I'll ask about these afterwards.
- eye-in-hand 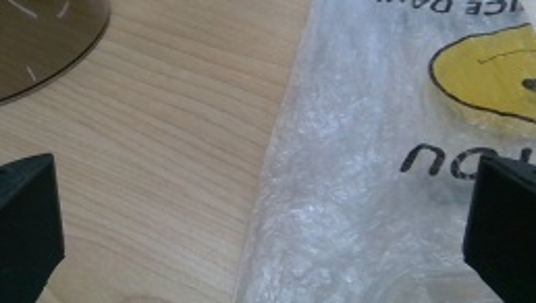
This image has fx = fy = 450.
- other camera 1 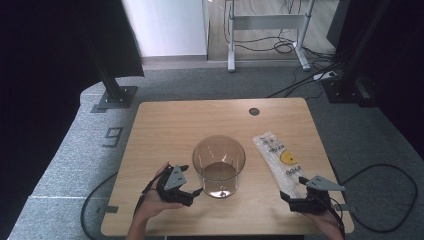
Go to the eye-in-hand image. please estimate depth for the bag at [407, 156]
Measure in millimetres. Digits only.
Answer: 181
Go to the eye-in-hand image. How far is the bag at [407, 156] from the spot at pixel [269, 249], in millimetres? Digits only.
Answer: 67
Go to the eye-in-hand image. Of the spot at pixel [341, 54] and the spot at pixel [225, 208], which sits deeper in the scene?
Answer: spot at pixel [341, 54]
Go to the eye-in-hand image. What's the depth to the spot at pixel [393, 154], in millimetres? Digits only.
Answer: 182
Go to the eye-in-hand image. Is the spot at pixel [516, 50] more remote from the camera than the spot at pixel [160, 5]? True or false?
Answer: False
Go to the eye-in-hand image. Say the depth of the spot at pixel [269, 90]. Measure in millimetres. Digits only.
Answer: 214
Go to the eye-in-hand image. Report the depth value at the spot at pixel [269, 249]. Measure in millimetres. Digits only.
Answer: 157
